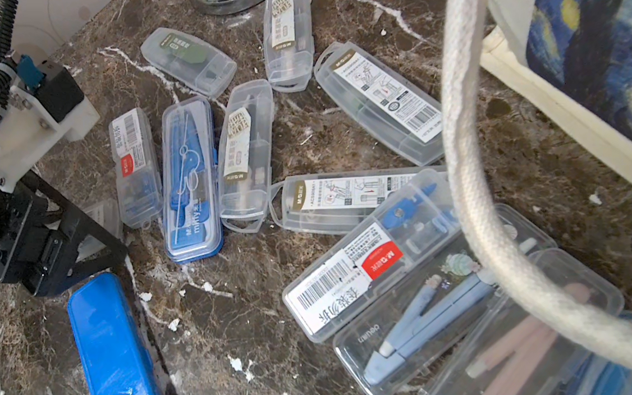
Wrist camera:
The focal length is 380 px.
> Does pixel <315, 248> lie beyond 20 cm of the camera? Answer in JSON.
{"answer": true}
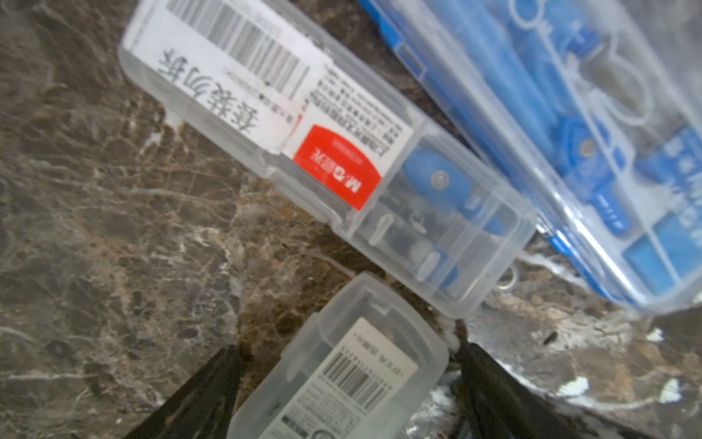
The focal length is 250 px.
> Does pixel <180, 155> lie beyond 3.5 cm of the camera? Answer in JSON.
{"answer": true}
